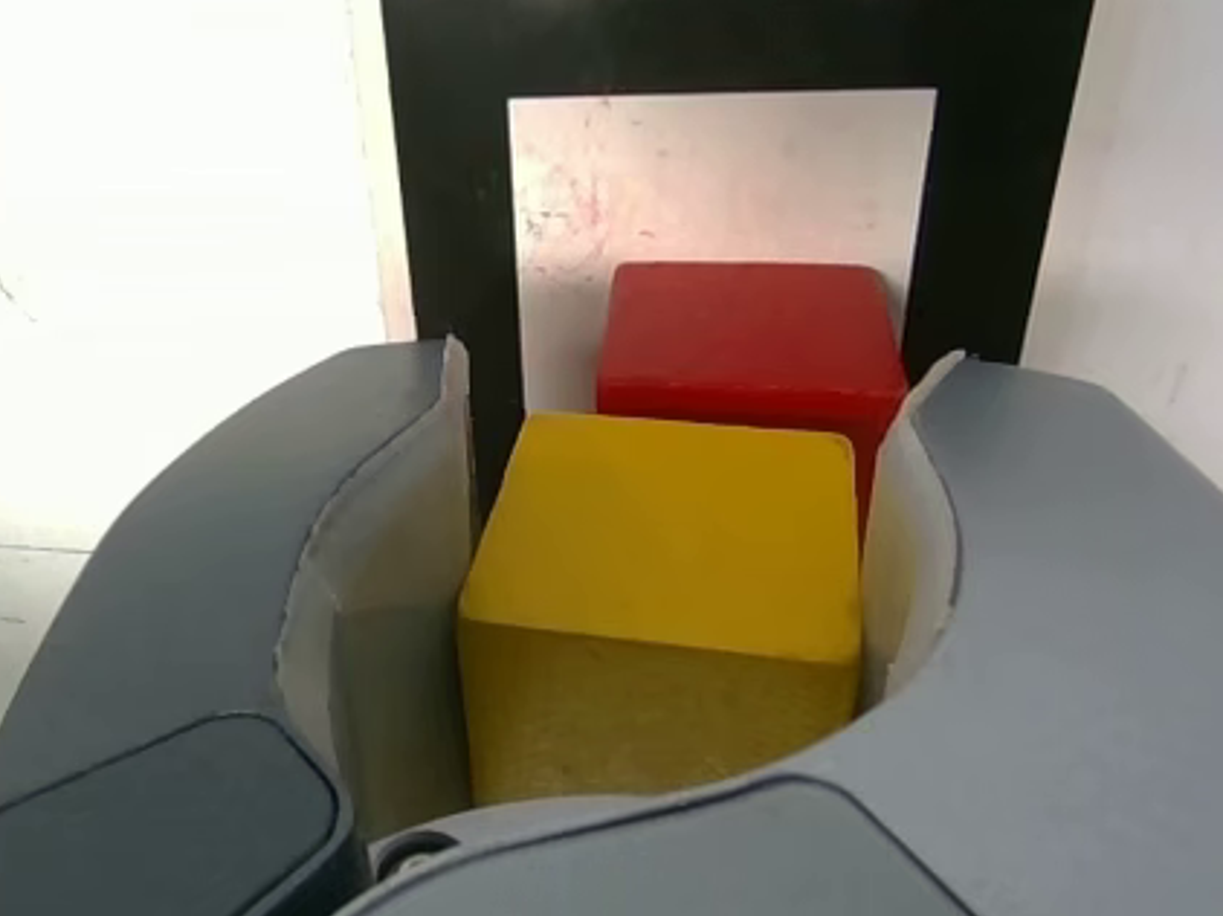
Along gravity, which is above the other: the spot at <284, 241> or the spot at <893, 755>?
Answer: the spot at <893, 755>
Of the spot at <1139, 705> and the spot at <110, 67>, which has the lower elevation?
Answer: the spot at <110, 67>
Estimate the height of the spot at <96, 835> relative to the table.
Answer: ~13.1 cm
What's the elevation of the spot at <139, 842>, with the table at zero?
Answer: ~13.1 cm
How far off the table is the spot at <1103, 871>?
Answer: ~13.0 cm
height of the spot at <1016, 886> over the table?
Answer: ~13.1 cm
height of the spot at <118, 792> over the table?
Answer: ~12.7 cm
